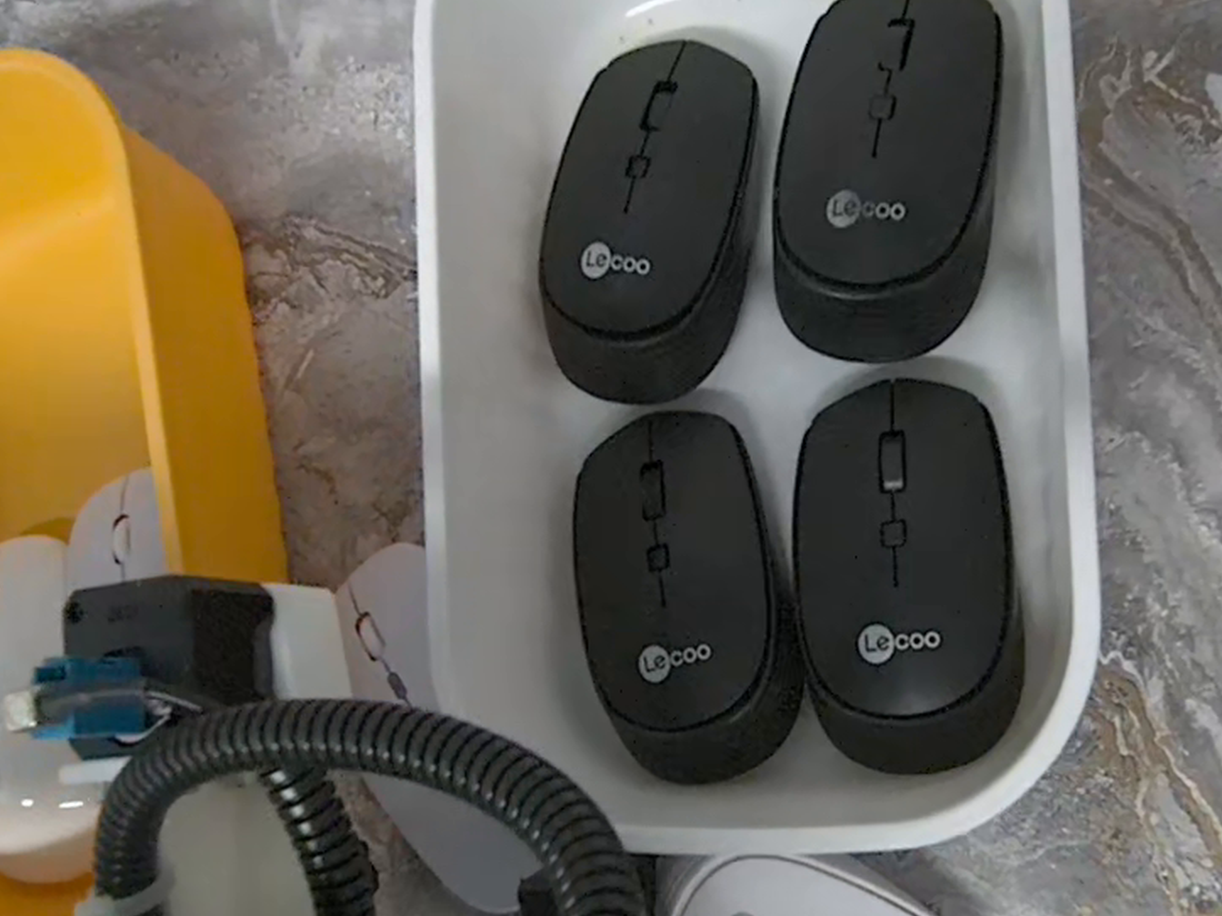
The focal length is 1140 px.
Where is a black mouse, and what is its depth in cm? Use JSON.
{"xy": [900, 480], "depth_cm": 29.4}
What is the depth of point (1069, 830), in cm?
30.9
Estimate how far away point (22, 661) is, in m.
0.366
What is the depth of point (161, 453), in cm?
30.6
